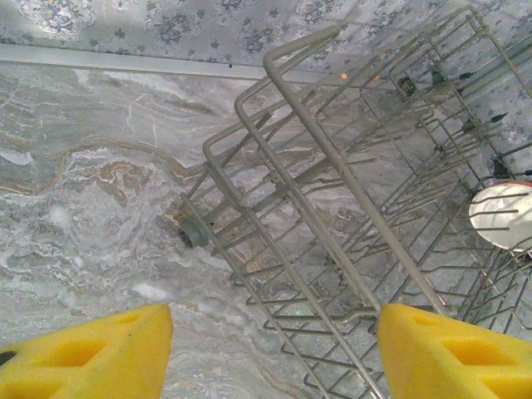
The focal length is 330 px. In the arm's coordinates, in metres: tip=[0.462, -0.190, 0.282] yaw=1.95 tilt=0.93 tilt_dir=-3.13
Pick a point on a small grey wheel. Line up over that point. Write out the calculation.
Small grey wheel: at (193, 234)
Spot straight below the gripper: (157, 333)
Error right in the picture ~ 0.018 m
Error up in the picture ~ 0.090 m
Picture right, in the arm's axes = (cos(yaw), sin(yaw)) = (cos(1.95), sin(1.95)) = (-0.370, 0.929)
Picture up, in the arm's axes = (-sin(yaw), cos(yaw)) = (-0.929, -0.370)
Move = error right * picture right + error up * picture up = 0.018 * (-0.370, 0.929) + 0.090 * (-0.929, -0.370) = (-0.090, -0.017) m
Target = tip + move = (0.462, -0.190) + (-0.090, -0.017) = (0.372, -0.207) m
Length of the move = sqrt((-0.090)**2 + (-0.017)**2) = 0.092 m
Lined up already (within 0.02 m)? 0.092 >= 0.02, so no
